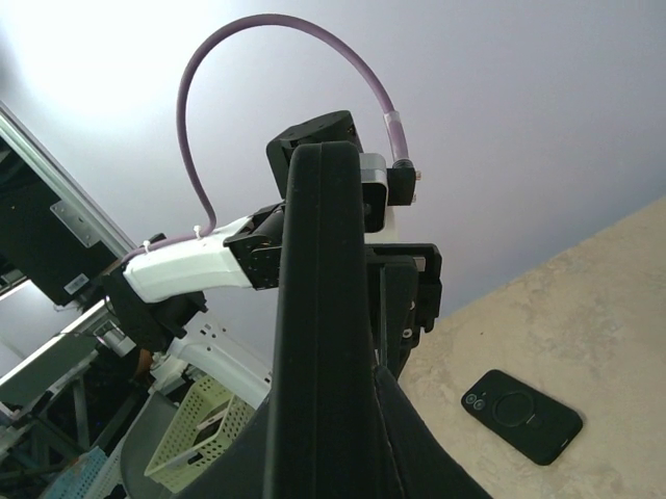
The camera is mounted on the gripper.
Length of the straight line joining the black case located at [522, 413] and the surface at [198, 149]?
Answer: 0.664 metres.
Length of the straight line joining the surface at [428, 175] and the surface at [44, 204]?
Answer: 0.789 metres.
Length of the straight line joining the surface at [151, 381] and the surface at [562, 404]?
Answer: 1.355 metres.
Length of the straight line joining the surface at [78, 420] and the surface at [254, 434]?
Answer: 3.864 metres.
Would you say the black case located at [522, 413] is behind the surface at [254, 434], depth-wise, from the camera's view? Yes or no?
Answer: Yes.
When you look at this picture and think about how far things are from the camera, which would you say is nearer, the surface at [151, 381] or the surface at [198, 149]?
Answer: The surface at [198, 149].
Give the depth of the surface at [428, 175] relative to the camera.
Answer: 0.730 metres.
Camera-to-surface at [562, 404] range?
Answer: 0.477 metres.
